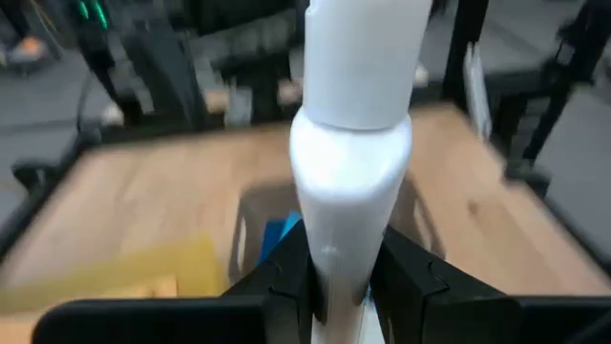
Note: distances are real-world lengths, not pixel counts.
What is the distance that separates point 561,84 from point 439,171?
349 mm

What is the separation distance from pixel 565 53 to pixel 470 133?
0.887 feet

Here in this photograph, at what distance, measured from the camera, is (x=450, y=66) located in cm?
55.4

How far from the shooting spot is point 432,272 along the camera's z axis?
6.7 cm

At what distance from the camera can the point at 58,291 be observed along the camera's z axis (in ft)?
0.933

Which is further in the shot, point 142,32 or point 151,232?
point 151,232

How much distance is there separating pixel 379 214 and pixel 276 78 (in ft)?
1.826

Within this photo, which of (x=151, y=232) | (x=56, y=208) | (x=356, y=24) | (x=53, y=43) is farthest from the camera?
(x=53, y=43)

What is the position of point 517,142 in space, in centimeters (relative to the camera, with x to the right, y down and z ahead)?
(44.6, -6.8, 65.2)

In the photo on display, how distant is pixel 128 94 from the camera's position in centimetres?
18.8

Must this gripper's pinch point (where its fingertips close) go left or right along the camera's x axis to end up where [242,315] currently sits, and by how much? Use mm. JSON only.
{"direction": "left", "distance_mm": 17}

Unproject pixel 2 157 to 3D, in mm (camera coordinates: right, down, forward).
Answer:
(-2161, -126, 2166)

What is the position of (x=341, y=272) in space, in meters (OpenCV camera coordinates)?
(0.008, 0.023, 0.074)

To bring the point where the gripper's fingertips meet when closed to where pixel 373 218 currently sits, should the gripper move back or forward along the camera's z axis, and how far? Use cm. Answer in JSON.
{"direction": "back", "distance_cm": 4.6}

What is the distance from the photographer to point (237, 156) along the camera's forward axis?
0.537m

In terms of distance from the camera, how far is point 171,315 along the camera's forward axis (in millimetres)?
35

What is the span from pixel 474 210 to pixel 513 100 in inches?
12.69

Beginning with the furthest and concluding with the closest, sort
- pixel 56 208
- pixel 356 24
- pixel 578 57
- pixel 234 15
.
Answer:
pixel 578 57, pixel 56 208, pixel 234 15, pixel 356 24

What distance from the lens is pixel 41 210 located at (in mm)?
478

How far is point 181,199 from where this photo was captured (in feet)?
1.548

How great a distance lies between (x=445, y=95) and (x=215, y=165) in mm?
447

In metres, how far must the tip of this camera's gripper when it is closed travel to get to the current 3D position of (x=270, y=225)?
0.245

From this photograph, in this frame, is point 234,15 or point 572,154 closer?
point 234,15

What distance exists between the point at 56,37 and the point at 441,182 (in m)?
4.539

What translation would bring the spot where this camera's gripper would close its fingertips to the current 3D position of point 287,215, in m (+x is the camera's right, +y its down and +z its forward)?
(-0.034, 0.029, 0.263)

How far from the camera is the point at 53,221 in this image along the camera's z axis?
1.504 feet

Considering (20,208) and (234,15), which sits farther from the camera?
(20,208)
